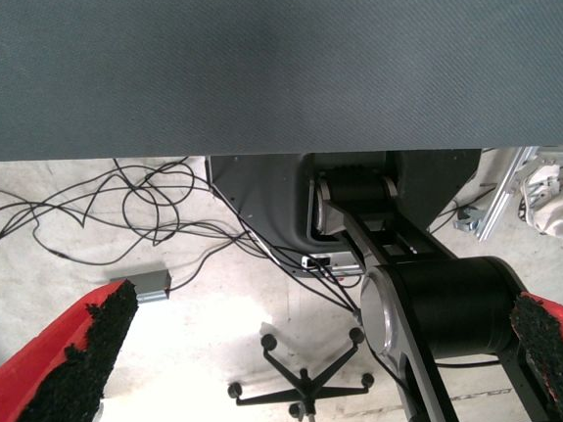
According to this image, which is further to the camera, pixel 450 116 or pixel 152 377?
pixel 152 377

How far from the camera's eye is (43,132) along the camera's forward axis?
0.414ft

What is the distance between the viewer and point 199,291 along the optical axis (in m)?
1.391

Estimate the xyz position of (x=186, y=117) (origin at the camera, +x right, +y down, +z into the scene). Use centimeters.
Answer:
(-3.2, -3.2, 12.9)

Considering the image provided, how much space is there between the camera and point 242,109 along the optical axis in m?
0.130

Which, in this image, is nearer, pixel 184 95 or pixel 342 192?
pixel 184 95

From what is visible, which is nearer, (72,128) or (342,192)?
(72,128)

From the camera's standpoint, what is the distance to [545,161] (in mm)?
1110

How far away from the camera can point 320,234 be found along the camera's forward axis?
2.677 ft

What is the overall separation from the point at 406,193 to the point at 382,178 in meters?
0.083

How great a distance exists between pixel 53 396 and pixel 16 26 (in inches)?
3.98

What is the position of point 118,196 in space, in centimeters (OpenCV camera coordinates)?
(-47.6, -4.3, 112.4)

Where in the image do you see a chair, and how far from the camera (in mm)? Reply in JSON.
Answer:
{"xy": [304, 384], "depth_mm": 1620}

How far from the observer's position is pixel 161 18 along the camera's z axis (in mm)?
111

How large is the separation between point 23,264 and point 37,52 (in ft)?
4.505

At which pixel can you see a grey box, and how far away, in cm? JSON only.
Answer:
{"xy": [148, 285], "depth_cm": 126.3}

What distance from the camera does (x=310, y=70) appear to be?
12.5 cm

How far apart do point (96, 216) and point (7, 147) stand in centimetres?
113.2

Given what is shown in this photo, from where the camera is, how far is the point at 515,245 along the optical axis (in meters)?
1.453
